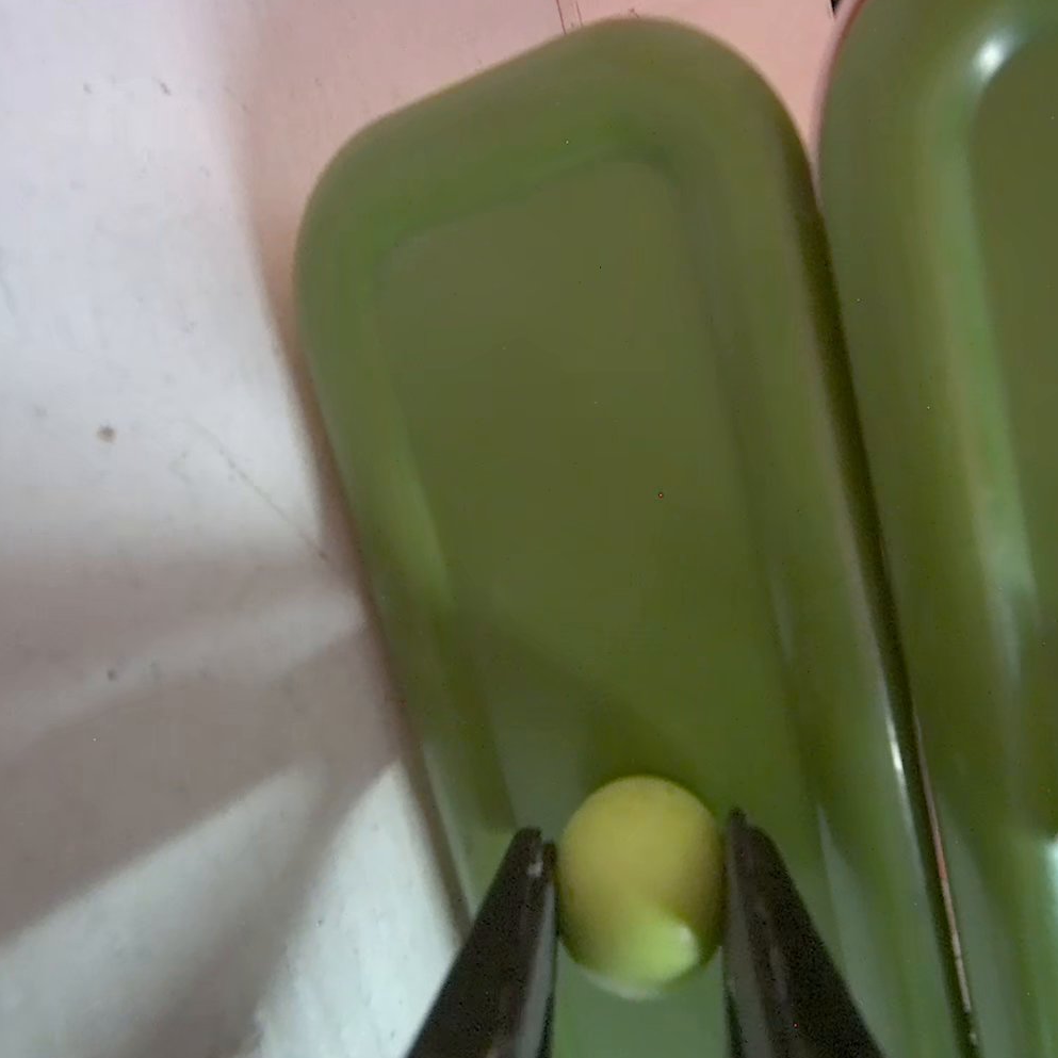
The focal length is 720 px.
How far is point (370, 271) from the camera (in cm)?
9.0
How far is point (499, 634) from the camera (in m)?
0.10
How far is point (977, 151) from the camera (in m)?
0.07
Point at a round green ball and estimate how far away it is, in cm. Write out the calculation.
Pixel: (639, 847)
Opposite edges: (558, 890), (724, 883)
Span in the image = √((724 - 558)² + (890 - 883)²) = 166 px
Actual span ≈ 1.9 cm
Depth = focal length × actual span / span in the image = 720 × 1.9 / 166 = 8.2 cm
